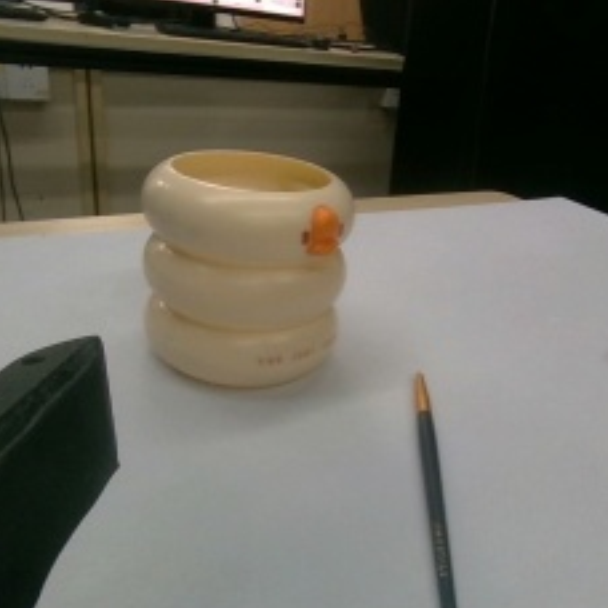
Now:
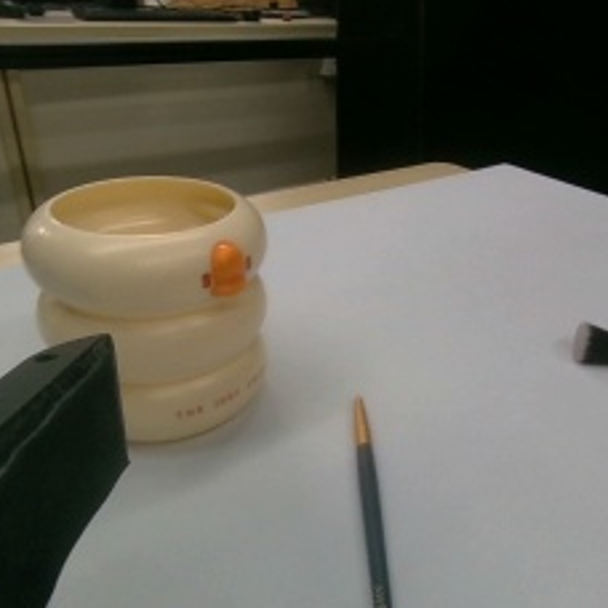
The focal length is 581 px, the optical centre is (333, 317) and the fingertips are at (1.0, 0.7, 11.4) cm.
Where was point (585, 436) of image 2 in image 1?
out of view
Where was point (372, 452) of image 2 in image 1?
[432, 419]
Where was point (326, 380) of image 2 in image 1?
[390, 357]
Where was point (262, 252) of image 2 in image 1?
[349, 228]
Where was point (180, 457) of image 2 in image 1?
[252, 403]
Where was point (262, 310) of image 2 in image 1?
[340, 284]
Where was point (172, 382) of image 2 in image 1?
[256, 331]
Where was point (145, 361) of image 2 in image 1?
[235, 307]
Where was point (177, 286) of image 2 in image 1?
[278, 239]
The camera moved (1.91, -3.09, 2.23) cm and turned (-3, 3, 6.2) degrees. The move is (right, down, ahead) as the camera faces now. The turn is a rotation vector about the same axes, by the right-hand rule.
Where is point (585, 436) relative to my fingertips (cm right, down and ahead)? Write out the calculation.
Same point in image 1: out of view, so can't triangulate
Depth ≈ 28.3 cm
Right of the camera = (x - centre x) * depth / focal length = (585 - 333) * 28.3 / 581 = 12.3 cm
Down from the camera = (y - centre y) * depth / focal length = (436 - 317) * 28.3 / 581 = 5.8 cm
Offset = (right, down, depth) - fingertips = (12.3, 5.8, 28.3) - (1.0, 0.7, 11.4) = (11.3, 5.1, 16.9) cm
If I closed now, would that point be between the fingertips? no
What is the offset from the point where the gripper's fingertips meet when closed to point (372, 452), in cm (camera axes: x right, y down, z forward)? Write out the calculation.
Same point in image 1: (432, 419)
Lens distortion: small
With the camera's turn undone = (432, 419) rotated by (3, -3, -6.2) degrees = (409, 378)
Parallax in y = 378 - 452 = -74 px
Pixels from centre = 378 - 317 = 61 px
Depth = (focal length * move down - pixels from centre * move ahead) / parallax = (581 * (-3.09) - 61 * 2.23) / (-74) = (-1795.29 - 136.03) / (-74) = -1931.32 / (-74) = 26.1 cm
Right of the camera = (x - centre x) * depth / focal length = (372 - 333) * 26.1 / 581 = 1.8 cm
Down from the camera = (y - centre y) * depth / focal length = (452 - 317) * 26.1 / 581 = 6.1 cm
Offset = (right, down, depth) - fingertips = (1.8, 6.1, 26.1) - (1.0, 0.7, 11.4) = (0.8, 5.4, 14.7) cm
If I closed now, would that point be between the fingertips? no
